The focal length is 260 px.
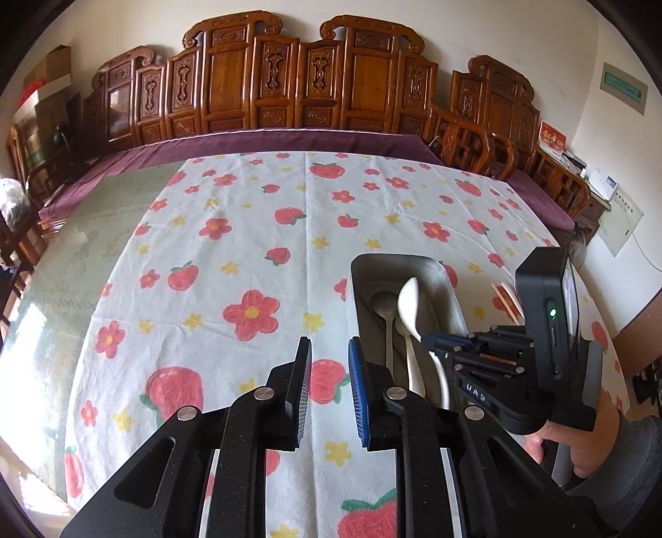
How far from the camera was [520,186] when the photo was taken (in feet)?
2.978

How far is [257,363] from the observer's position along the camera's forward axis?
25.6cm

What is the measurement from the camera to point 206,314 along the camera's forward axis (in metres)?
0.286

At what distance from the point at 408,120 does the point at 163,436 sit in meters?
1.410

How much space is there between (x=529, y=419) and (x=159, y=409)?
12.84 inches

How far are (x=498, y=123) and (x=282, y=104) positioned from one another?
122.0 cm

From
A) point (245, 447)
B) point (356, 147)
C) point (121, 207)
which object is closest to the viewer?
point (245, 447)

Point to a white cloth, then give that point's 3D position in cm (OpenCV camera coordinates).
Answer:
[248, 248], at (-12.1, -4.9, 36.2)

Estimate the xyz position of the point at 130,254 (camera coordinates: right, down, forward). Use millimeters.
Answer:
(-343, -46, 335)

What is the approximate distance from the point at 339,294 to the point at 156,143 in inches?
53.58

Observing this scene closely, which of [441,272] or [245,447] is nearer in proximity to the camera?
[245,447]

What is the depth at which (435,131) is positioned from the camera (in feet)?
3.335

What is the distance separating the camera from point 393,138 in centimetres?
104.8

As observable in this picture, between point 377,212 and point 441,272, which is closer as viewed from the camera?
point 441,272

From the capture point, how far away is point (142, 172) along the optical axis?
1.740 ft

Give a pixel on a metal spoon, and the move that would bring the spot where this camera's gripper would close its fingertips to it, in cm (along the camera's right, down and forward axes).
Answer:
(387,306), offset (7.1, -0.4, 18.3)

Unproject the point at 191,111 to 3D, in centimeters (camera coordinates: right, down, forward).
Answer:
(-70.8, -87.1, 93.9)

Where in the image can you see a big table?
(104, 232)

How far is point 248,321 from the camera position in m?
0.287

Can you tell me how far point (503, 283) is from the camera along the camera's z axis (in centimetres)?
35.9
